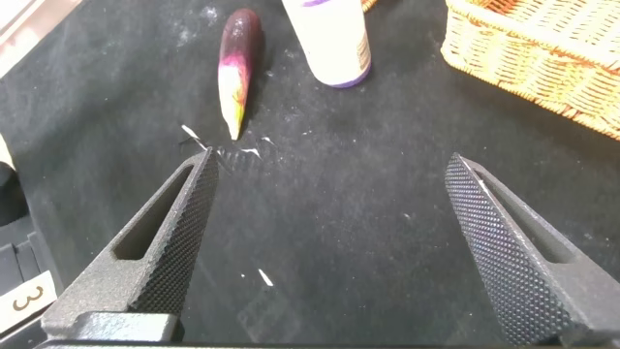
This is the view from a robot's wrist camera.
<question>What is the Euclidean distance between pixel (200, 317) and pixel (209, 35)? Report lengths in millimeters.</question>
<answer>about 370mm</answer>
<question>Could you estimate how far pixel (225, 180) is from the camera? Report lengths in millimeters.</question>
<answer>about 342mm</answer>
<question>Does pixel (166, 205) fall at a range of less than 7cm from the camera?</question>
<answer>no</answer>
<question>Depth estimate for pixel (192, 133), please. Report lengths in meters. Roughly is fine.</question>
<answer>about 0.38m</answer>
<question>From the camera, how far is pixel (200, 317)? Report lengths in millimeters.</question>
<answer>about 291mm</answer>
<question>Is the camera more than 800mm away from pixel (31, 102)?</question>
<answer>no</answer>
